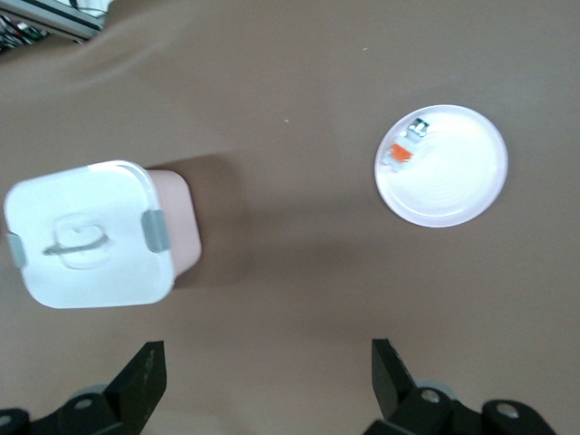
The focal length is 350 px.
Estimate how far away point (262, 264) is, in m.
0.668
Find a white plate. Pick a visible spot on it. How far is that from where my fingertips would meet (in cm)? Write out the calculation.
Where the fingertips would meet: at (269, 346), depth ≈ 16.4 cm
White plate: at (451, 180), depth ≈ 54.0 cm
Forward = object depth − fingertip depth = 54.0 − 16.4 = 37.6 cm
Right of the fingertips ≈ 25.7 cm
Down from the fingertips ≈ -11.9 cm
Total distance = √(forward² + right² + down²) = √(37.6² + 25.7² + (-11.9)²) = 47.1 cm
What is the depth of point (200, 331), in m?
0.742
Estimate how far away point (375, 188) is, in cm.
57.9
